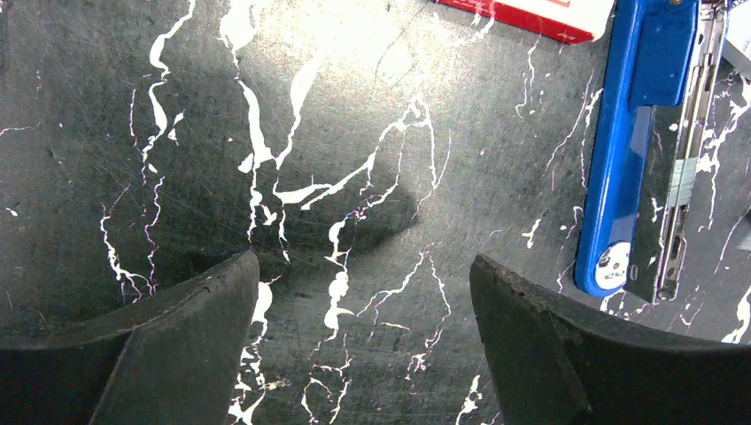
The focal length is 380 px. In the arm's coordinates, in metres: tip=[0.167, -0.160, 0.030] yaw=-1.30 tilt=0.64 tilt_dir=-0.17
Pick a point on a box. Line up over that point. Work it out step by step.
Box: pixel (569, 21)
Spot straight below the gripper: (350, 245)
Error right in the picture ≈ 0.082 m
Error up in the picture ≈ 0.089 m
Picture right, in the arm's axes = (cos(yaw), sin(yaw)) = (cos(-1.30), sin(-1.30)) = (0.267, -0.964)
Picture up, in the arm's axes = (-sin(yaw), cos(yaw)) = (0.964, 0.267)
Move = error right · picture right + error up · picture up = 0.082 · (0.267, -0.964) + 0.089 · (0.964, 0.267) = (0.108, -0.055) m
New position = tip + move = (0.167, -0.160) + (0.108, -0.055) = (0.275, -0.215) m
Length of the move = √(0.108² + (-0.055)²) = 0.121 m
Lined up already (within 0.02 m)? 0.121 ≥ 0.02, so no
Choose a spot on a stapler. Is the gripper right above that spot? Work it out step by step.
Stapler: pixel (669, 31)
Spot straight below the gripper: (350, 245)
Error right in the picture ≈ 0.127 m
Error up in the picture ≈ 0.087 m
Picture right, in the arm's axes = (cos(yaw), sin(yaw)) = (cos(-1.30), sin(-1.30)) = (0.267, -0.964)
Picture up, in the arm's axes = (-sin(yaw), cos(yaw)) = (0.964, 0.267)
Move = error right · picture right + error up · picture up = 0.127 · (0.267, -0.964) + 0.087 · (0.964, 0.267) = (0.118, -0.099) m
New position = tip + move = (0.167, -0.160) + (0.118, -0.099) = (0.285, -0.259) m
Length of the move = √(0.118² + (-0.099)²) = 0.154 m
Lined up (within 0.02 m)? 0.154 ≥ 0.02, so no
